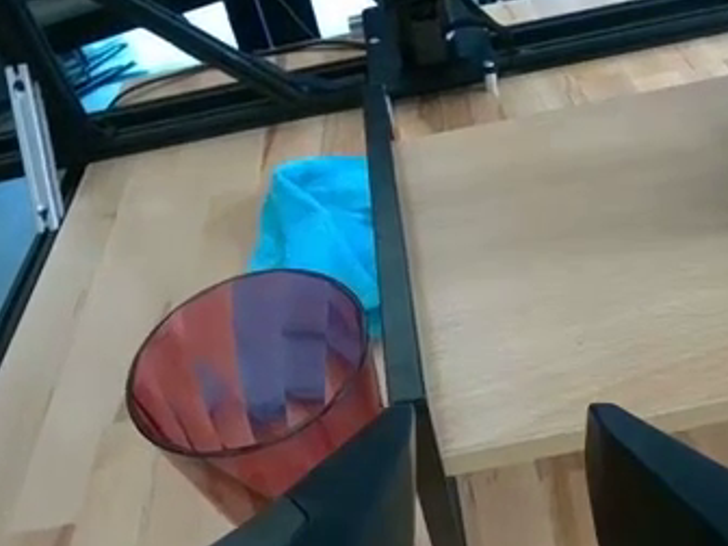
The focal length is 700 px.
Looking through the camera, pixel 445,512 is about 24.0 cm away.
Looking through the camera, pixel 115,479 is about 43.8 cm away.
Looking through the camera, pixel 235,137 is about 74.0 cm away.
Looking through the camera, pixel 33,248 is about 66.5 cm away.
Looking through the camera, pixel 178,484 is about 42.5 cm away.
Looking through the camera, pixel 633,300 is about 25.3 cm away.
